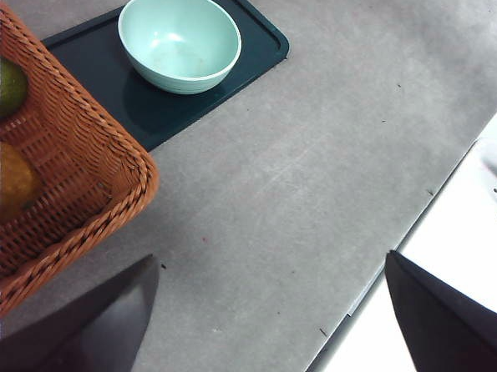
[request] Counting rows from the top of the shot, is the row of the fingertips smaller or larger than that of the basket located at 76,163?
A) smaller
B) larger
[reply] B
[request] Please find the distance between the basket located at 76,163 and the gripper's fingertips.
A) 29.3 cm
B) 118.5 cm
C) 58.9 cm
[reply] A
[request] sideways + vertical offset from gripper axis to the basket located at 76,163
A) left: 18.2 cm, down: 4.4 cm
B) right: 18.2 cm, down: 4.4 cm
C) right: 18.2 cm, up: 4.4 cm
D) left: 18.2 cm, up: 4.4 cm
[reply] A
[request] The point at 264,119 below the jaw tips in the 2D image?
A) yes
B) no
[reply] B
